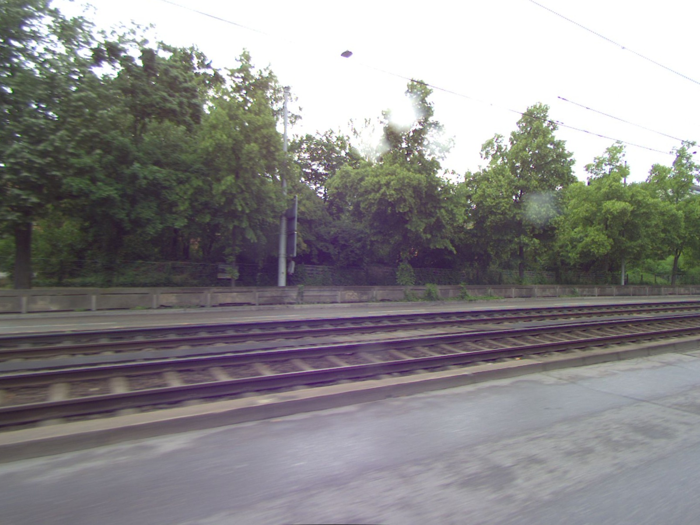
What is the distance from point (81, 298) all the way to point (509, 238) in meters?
25.7

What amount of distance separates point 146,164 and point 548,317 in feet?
49.7

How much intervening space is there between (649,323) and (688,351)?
4.96m

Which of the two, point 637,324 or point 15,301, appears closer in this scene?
point 637,324

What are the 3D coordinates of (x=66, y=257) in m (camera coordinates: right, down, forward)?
(-16.22, -0.29, 24.17)

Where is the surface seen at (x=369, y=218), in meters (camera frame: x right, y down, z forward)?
(1.17, -2.54, 25.83)

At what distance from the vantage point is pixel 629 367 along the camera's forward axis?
21.9 ft

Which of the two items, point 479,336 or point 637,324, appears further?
point 637,324

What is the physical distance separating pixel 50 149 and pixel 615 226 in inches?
1514

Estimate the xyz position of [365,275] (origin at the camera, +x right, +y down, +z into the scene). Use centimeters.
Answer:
(106, 84, 2895)

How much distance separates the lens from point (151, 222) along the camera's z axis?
1701 centimetres

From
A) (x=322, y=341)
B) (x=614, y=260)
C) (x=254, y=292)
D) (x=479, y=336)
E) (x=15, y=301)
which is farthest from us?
(x=614, y=260)

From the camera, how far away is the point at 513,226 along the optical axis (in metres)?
30.3

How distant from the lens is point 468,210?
31.0 metres

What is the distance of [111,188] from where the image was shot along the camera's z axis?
15515 mm

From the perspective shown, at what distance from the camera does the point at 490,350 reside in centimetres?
748

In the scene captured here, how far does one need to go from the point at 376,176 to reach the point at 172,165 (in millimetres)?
10478

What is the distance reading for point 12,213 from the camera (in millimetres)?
14990

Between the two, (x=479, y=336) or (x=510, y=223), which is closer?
(x=479, y=336)

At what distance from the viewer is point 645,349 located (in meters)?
8.08

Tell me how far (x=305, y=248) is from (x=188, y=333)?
1730 centimetres

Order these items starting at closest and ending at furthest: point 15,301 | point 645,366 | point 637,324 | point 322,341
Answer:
1. point 645,366
2. point 322,341
3. point 637,324
4. point 15,301

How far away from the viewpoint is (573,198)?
36.2 metres
